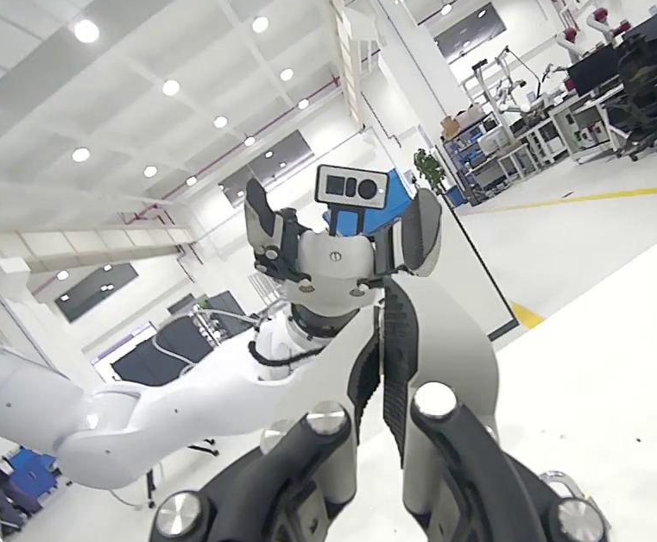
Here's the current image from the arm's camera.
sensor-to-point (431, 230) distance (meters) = 0.25
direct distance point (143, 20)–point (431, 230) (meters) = 4.30
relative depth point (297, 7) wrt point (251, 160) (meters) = -1.59
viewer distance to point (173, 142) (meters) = 5.66
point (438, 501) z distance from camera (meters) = 0.08
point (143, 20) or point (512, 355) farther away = point (143, 20)
